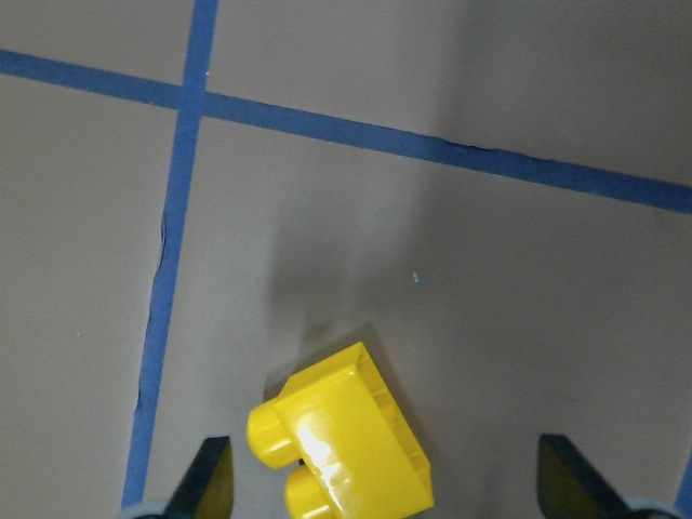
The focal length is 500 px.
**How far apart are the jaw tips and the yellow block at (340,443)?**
0.020 meters

